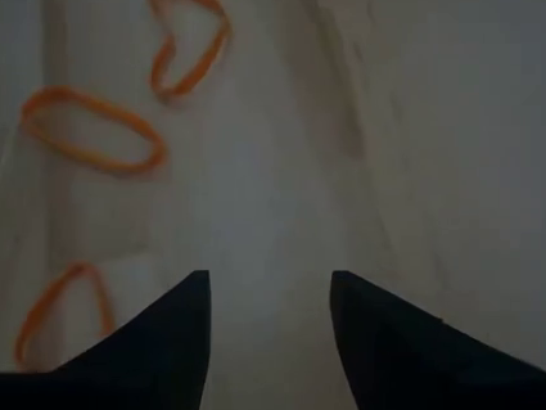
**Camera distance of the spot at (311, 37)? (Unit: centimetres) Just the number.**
19.0

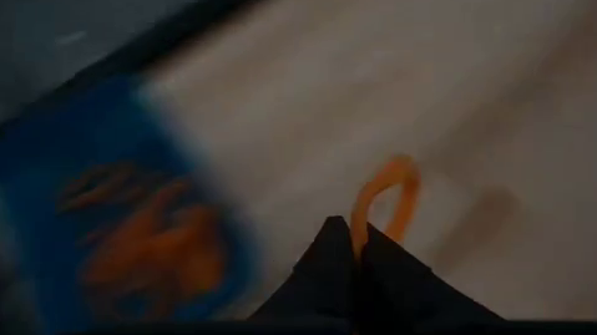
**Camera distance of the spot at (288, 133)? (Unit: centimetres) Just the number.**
34.1

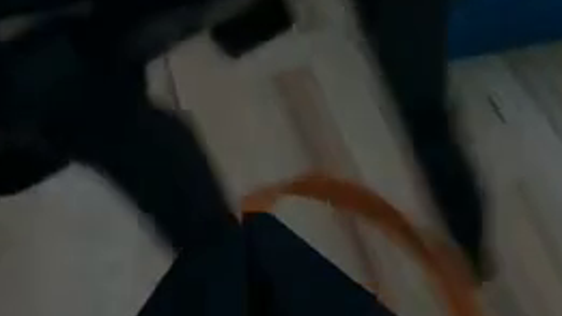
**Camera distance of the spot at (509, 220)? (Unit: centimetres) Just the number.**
38.8

